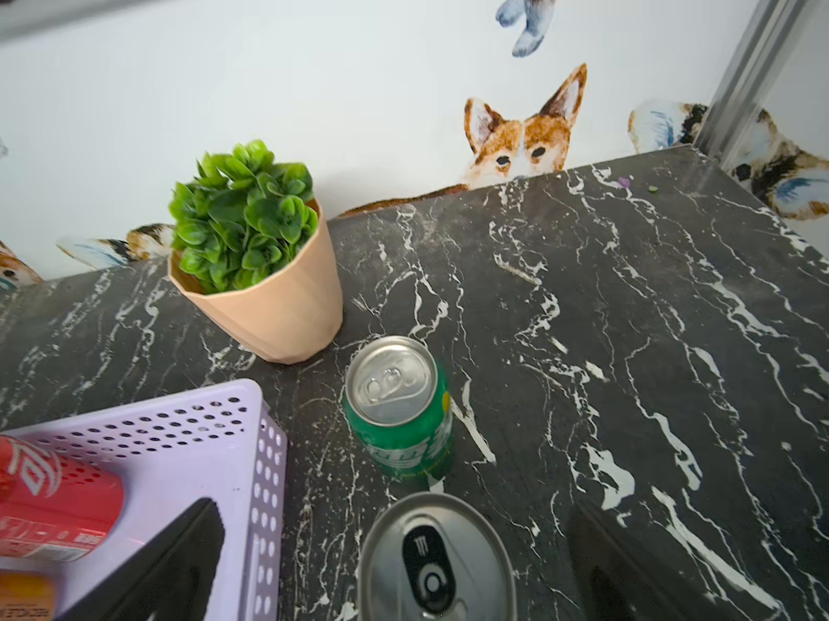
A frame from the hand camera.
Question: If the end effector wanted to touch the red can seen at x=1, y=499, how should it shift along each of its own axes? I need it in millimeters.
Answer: 257 mm to the left, 113 mm down, 89 mm forward

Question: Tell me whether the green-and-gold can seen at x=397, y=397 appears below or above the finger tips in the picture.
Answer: above

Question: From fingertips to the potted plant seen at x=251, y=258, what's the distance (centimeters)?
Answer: approx. 22.7 cm

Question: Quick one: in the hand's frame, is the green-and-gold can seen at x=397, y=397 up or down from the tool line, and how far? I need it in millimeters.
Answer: 39 mm down

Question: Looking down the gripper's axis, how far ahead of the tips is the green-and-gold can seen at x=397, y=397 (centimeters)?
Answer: approx. 9.5 cm

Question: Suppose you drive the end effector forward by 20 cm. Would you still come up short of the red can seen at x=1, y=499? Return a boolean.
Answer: false

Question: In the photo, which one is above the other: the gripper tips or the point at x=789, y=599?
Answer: the gripper tips

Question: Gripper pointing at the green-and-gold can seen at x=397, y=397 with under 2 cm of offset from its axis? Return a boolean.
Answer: false

